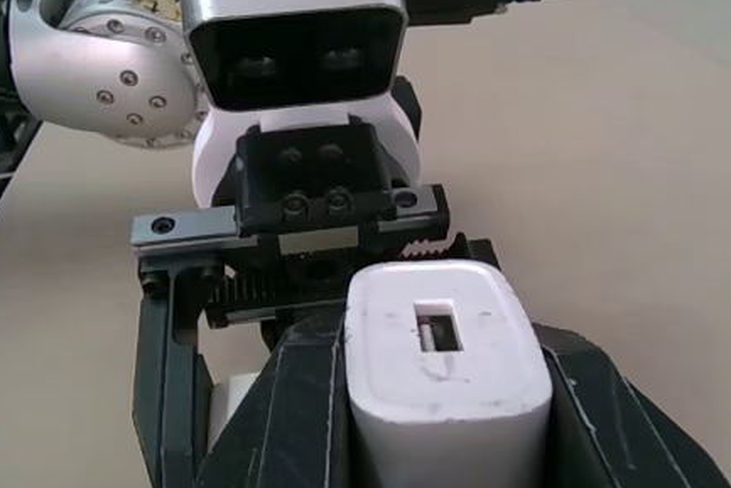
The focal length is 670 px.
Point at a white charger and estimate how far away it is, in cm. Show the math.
Location: (448, 380)
Edge pixels: (358, 465), (540, 456)
Size in the image = sqrt((540 - 358)^2 + (465 - 456)^2) = 182 px
Real size ≈ 1.9 cm
Distance = focal length * real size / size in the image = 670 * 1.9 / 182 = 7.0 cm
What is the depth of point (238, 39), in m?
0.122
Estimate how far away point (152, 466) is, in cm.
12.0
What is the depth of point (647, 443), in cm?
6.4
